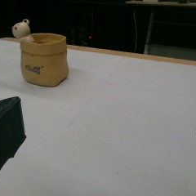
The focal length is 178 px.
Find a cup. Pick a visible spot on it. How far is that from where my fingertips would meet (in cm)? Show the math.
Where the fingertips would meet: at (109, 108), depth ≈ 11.2 cm
Cup: at (43, 61), depth ≈ 28.7 cm
Forward = object depth − fingertip depth = 28.7 − 11.2 = 17.5 cm
Right of the fingertips ≈ -9.2 cm
Down from the fingertips ≈ -6.5 cm
Straight-line distance = √(forward² + right² + down²) = √(17.5² + (-9.2)² + (-6.5)²) = 20.8 cm
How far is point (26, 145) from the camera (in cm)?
19.7
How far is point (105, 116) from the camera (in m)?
0.244
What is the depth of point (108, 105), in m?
0.266
